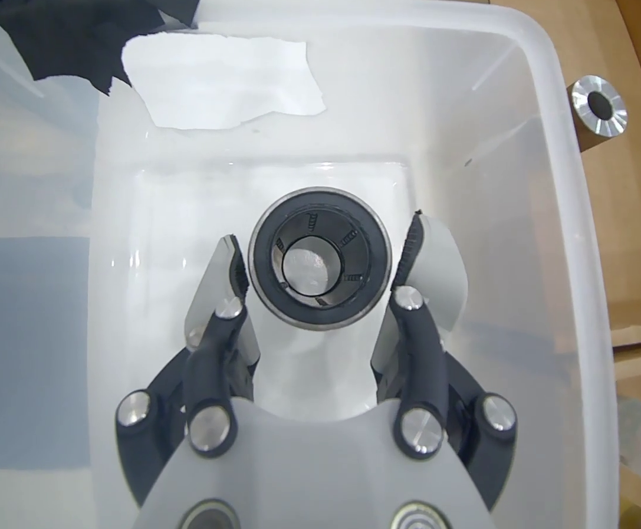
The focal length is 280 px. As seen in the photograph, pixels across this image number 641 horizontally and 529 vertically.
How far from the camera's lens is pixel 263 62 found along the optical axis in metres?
0.094

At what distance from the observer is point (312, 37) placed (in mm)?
84

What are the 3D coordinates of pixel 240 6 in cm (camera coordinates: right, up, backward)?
(-2.5, 7.8, -7.5)

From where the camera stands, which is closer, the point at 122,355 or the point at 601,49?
the point at 122,355

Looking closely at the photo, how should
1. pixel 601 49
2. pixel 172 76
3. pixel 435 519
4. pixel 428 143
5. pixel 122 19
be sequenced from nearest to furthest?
pixel 435 519 → pixel 122 19 → pixel 172 76 → pixel 428 143 → pixel 601 49

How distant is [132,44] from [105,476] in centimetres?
21.1

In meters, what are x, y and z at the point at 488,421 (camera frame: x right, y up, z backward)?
(0.040, -0.037, -0.067)

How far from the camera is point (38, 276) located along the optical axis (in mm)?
160

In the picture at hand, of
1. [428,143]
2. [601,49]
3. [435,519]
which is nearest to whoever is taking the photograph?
[435,519]

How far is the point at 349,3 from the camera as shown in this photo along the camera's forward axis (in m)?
0.077

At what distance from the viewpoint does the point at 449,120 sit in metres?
0.127

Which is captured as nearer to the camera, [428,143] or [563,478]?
[563,478]

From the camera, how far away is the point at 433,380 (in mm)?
69

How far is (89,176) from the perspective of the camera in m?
0.161

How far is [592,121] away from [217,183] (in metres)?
0.212

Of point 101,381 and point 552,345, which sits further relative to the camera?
point 101,381

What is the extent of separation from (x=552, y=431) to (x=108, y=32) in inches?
7.54

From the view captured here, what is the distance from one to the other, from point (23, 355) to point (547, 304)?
10.02 inches

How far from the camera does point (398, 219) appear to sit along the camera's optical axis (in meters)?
0.173

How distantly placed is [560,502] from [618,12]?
0.375 metres

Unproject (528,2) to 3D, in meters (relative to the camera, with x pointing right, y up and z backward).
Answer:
(0.169, 0.211, -0.185)

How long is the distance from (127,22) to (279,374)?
0.547 ft

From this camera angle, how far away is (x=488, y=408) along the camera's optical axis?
6.9cm
